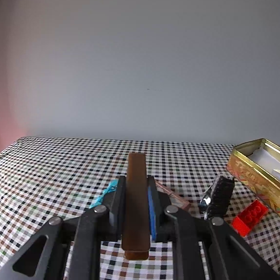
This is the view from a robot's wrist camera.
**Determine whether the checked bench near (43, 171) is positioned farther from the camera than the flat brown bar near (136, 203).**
yes

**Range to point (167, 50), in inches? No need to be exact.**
13 in

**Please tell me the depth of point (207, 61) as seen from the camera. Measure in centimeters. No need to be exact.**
32 cm

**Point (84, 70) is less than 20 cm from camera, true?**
no

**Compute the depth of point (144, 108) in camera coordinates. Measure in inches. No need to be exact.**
15 in

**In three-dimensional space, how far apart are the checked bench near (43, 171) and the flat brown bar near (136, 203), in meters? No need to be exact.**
0.26 m

